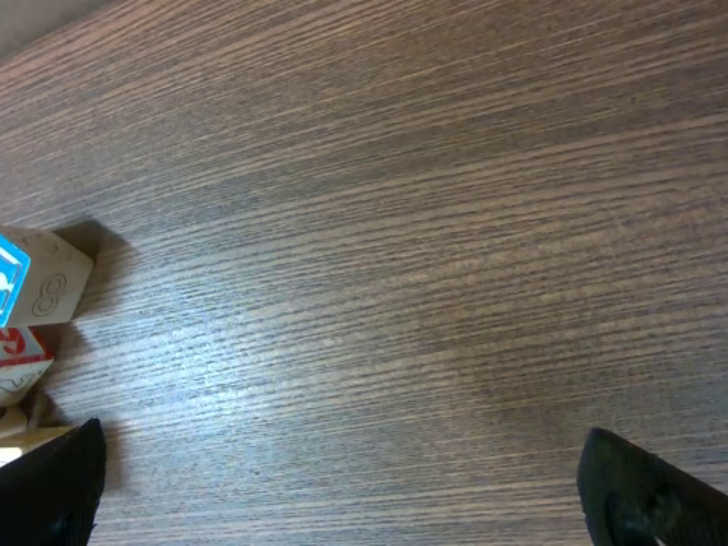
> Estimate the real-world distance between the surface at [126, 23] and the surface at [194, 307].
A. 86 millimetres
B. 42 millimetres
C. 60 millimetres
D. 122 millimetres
D
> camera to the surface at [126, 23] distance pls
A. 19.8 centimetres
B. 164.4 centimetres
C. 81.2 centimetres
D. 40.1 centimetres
A
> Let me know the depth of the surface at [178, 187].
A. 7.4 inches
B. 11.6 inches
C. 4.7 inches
A
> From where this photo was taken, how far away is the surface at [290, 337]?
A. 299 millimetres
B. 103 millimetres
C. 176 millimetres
C
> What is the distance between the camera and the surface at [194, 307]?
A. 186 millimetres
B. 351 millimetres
A
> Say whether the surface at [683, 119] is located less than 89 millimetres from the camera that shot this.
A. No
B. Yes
A
